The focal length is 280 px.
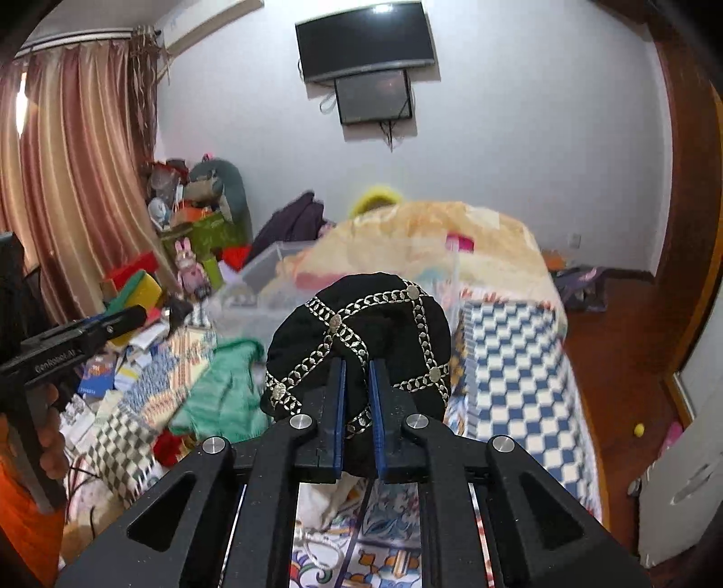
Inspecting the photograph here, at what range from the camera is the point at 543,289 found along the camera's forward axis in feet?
1.815

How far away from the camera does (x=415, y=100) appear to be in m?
1.206

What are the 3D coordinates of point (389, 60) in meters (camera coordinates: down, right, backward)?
(-1.247, 0.188, -1.051)

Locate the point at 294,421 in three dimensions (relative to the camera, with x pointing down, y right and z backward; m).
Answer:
(0.035, -0.017, -0.075)

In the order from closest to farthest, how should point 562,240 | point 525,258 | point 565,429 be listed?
point 565,429 < point 525,258 < point 562,240

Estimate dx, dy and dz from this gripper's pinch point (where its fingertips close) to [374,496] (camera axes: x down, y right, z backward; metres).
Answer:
(0.102, 0.014, -0.032)

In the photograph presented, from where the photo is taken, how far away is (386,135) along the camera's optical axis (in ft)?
4.461

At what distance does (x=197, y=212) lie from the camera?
4.817 ft

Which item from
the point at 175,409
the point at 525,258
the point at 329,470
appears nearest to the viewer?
the point at 329,470

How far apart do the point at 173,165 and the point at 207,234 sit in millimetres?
709

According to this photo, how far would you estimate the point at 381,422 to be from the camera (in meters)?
0.077

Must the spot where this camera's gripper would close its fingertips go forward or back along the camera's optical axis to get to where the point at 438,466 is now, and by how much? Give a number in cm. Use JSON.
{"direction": "back", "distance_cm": 7.4}

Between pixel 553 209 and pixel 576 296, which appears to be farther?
pixel 553 209

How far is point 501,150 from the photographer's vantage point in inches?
48.31

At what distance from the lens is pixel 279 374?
13.4 cm

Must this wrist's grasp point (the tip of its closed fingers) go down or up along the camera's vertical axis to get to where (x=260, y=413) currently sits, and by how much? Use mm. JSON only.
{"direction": "down", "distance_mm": 50}

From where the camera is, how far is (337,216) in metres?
1.702

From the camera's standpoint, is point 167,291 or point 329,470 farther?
point 167,291

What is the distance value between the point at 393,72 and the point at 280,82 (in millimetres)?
698

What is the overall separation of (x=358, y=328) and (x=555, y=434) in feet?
0.627

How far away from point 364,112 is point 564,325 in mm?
1370

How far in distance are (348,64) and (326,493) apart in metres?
1.686

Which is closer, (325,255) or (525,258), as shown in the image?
(325,255)

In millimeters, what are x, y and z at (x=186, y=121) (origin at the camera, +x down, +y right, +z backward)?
(-1335, -1248, -1501)

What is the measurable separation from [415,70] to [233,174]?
4.263 feet

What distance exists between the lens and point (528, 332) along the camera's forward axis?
0.862 feet

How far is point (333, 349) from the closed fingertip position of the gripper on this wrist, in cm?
1.7
